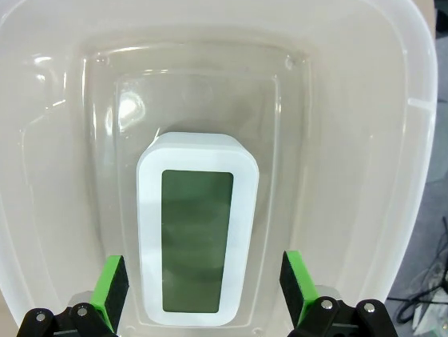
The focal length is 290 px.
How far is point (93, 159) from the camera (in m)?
0.206
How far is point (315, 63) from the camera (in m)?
0.174
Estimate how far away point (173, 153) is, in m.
0.157
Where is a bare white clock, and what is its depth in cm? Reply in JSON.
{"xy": [197, 227], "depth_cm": 17.2}
